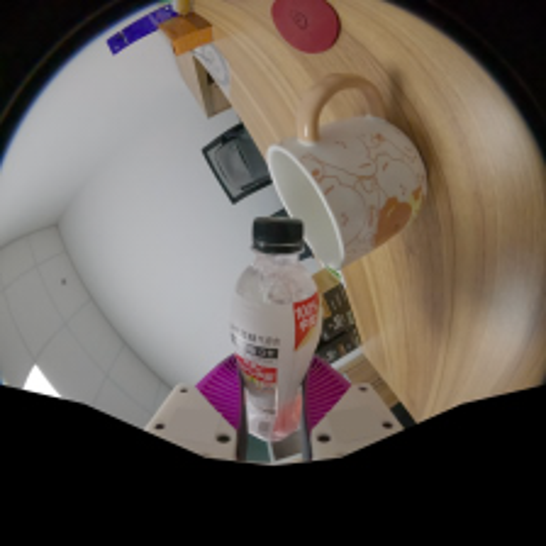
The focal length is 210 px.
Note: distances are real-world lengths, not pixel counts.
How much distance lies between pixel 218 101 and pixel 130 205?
1104mm

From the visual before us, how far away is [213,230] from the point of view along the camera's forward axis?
1.60m

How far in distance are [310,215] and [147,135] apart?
1817 millimetres

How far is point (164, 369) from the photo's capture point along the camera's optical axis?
6.502 feet

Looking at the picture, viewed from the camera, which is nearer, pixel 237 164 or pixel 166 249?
pixel 237 164

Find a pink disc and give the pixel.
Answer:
[305, 23]

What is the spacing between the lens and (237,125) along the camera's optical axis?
0.97m

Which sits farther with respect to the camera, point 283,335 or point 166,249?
point 166,249

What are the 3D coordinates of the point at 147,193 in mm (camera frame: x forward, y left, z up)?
(1395, 1001, 624)

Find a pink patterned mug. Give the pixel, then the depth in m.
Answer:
(349, 176), 0.092 m

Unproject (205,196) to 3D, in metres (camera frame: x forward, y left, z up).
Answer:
(1.502, 0.515, 0.581)

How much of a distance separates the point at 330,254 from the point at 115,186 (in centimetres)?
191.4

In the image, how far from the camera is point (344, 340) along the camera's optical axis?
576 mm

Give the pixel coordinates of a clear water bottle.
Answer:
[274,330]

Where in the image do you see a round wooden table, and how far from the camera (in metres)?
(452, 244), 0.117 metres

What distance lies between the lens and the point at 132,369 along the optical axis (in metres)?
1.66

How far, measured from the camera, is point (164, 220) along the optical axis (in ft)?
4.92

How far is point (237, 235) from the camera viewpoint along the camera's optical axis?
1650 mm

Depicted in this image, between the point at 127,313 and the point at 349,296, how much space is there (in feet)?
6.68

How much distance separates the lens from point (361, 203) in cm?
9.6
